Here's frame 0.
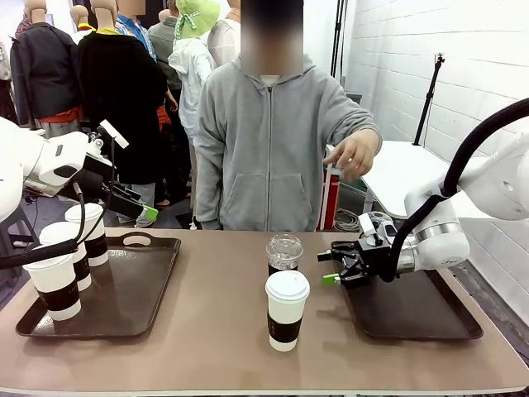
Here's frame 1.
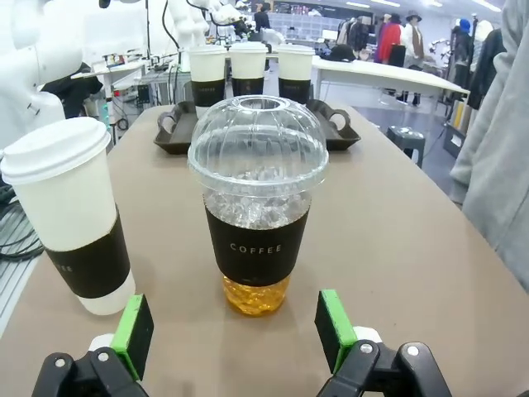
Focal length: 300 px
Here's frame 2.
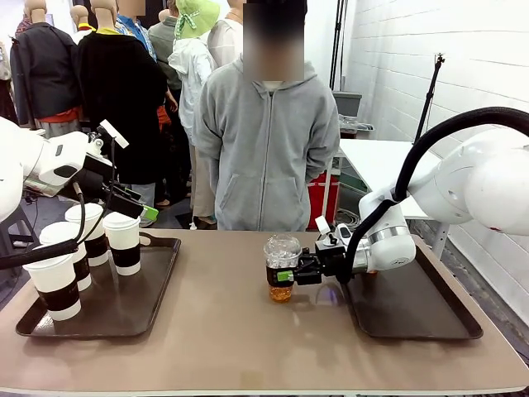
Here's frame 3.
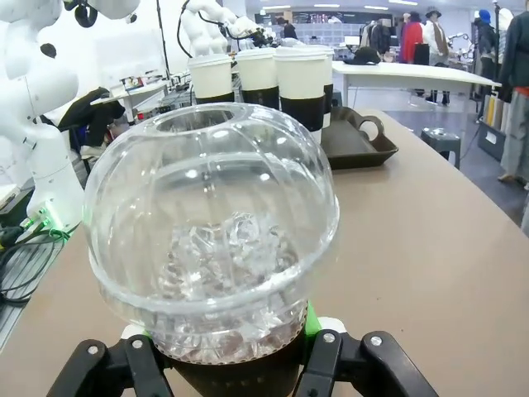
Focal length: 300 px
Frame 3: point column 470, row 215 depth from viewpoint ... 0.3 m
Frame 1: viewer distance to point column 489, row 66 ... 1.8 m
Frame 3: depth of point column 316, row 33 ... 5.3 m
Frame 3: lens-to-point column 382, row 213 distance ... 0.3 m
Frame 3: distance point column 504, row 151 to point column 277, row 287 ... 2.9 m
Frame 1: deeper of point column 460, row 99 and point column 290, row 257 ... point column 460, row 99
